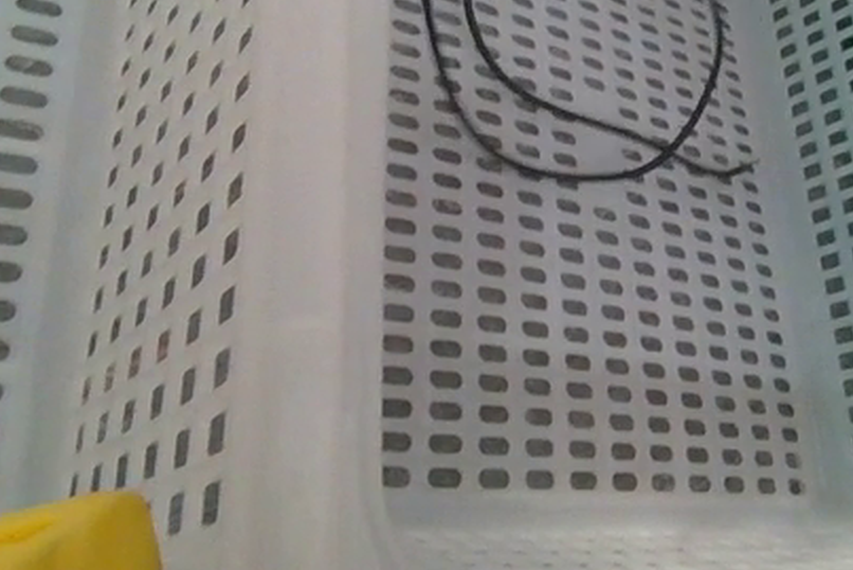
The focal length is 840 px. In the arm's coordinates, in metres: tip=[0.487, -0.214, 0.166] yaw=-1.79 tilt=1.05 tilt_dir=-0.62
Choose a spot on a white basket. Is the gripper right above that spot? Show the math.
White basket: pixel (691, 420)
Spot straight below the gripper: (401, 561)
Gap right in the picture: about 0.146 m
Gap up in the picture: about 0.060 m
Picture right, in the arm's axes = (cos(yaw), sin(yaw)) = (cos(-1.79), sin(-1.79)) = (-0.217, -0.976)
Picture up, in the arm's axes = (-sin(yaw), cos(yaw)) = (0.976, -0.217)
Move = gap right * picture right + gap up * picture up = 0.146 * (-0.217, -0.976) + 0.060 * (0.976, -0.217) = (0.027, -0.156) m
Target = tip + move = (0.487, -0.214) + (0.027, -0.156) = (0.514, -0.370) m
Length of the move = sqrt(0.027^2 + (-0.156)^2) = 0.158 m
Lined up (within 0.02 m)? 0.158 >= 0.02, so no
